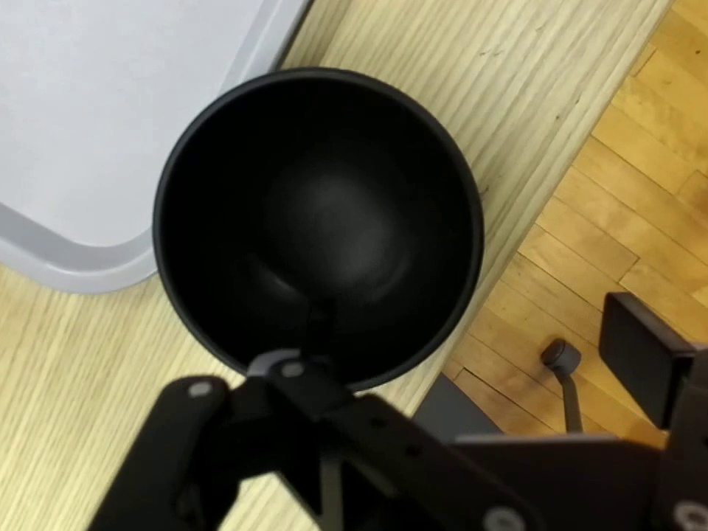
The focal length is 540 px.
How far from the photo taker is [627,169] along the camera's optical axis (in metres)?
0.935

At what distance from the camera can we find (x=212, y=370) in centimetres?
27.7

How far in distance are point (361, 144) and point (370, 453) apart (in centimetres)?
16.9

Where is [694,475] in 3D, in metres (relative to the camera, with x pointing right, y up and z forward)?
(0.048, -0.030, 0.075)

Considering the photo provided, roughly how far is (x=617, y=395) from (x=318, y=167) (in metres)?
0.986

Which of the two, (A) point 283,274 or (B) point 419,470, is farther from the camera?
(A) point 283,274

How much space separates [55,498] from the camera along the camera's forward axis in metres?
0.299

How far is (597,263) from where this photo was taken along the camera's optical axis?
3.193ft

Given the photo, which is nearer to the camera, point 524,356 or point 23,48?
point 23,48

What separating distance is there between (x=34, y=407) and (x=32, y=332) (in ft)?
0.137

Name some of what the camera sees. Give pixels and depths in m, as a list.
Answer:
- bowl [328,206]: 0.248 m

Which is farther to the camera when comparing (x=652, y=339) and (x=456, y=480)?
(x=652, y=339)

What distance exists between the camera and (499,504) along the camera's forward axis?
0.071 metres

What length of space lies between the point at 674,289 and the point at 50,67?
40.69 inches

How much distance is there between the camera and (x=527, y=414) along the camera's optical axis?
3.420 ft

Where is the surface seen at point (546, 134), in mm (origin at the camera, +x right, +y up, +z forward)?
(88, 60, 242)

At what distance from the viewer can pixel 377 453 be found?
0.275 feet

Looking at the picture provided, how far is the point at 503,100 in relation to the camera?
0.240 m
